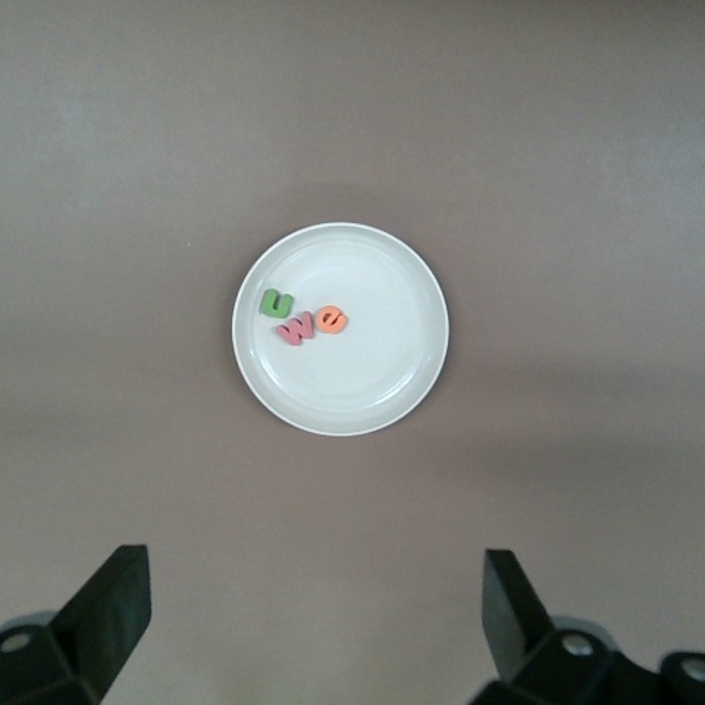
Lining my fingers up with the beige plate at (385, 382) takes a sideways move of 0.040 m right.
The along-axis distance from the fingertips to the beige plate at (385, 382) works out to 0.388 m.
